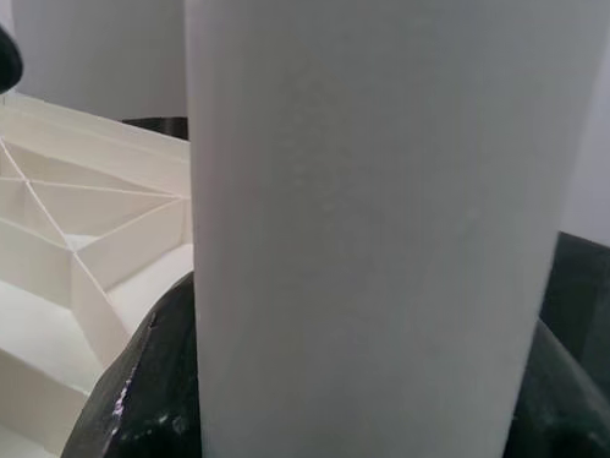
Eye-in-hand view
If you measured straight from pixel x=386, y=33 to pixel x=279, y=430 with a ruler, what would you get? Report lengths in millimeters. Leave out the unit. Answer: 43
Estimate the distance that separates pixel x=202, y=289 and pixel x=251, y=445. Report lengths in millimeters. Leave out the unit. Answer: 19
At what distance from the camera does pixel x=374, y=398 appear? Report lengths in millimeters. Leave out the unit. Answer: 53
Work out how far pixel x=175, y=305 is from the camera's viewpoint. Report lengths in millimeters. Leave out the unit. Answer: 68
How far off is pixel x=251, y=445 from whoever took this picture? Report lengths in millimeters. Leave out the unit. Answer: 56
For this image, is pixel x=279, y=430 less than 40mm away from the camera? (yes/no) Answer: no
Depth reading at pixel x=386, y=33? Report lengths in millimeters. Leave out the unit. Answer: 49
